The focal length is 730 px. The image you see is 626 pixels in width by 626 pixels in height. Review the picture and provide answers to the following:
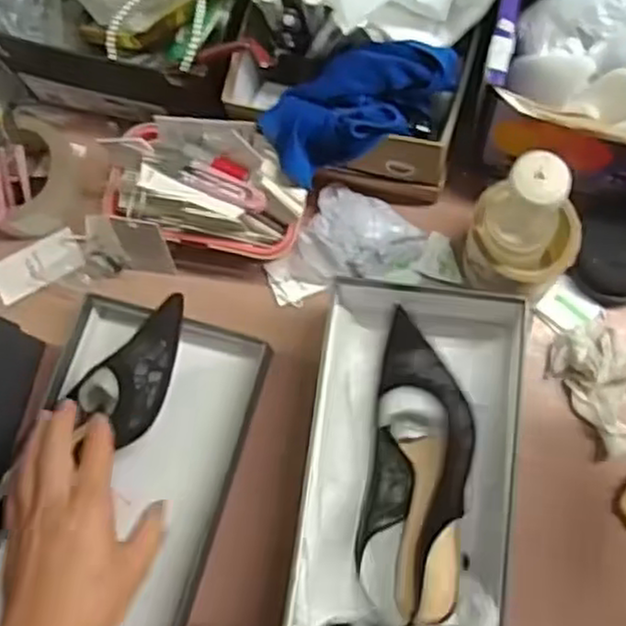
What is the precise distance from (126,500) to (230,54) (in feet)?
1.172

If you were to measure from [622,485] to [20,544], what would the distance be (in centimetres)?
45.0

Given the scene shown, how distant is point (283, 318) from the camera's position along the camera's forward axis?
2.161 ft

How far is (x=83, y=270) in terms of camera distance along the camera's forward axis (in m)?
0.683

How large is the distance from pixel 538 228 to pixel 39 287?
0.444 meters

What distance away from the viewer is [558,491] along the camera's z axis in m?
0.609

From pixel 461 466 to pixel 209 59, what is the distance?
376 millimetres

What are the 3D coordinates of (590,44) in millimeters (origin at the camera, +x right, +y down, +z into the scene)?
(218, -210, 541)

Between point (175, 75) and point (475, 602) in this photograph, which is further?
point (175, 75)

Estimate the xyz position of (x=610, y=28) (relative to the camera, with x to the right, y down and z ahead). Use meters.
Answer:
(0.222, -0.211, 0.512)

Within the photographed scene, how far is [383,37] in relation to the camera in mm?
570

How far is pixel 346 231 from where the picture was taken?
0.641m

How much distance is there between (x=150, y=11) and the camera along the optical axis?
62.7 cm

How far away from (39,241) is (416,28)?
15.36 inches

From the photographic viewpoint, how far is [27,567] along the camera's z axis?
0.436 m

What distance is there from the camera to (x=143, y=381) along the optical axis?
587 millimetres

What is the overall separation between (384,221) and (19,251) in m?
0.337

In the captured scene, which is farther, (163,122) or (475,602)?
(163,122)

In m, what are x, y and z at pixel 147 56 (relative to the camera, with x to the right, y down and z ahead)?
(-0.144, -0.231, 0.676)

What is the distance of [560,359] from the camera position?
0.612 metres
